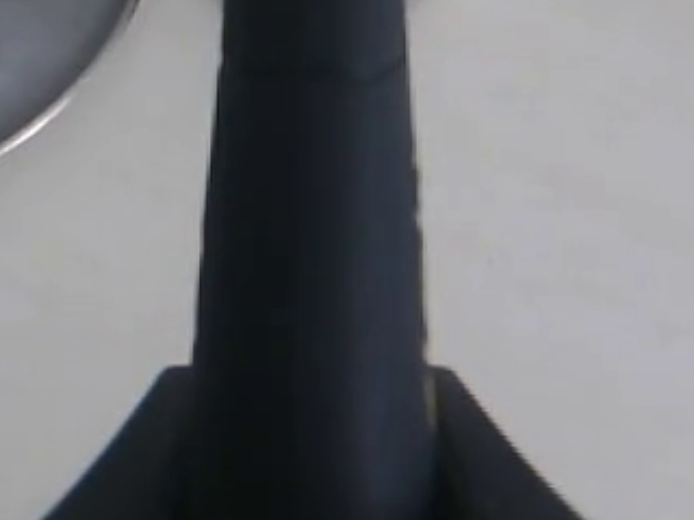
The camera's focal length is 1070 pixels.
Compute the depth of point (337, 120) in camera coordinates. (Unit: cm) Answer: 8.9 cm
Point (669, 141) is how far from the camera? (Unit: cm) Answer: 41.6 cm
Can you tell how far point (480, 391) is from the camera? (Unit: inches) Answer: 14.4 in
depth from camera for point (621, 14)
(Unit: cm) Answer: 43.5 cm
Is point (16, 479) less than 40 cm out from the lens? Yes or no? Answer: yes
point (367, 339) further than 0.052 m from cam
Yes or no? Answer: yes
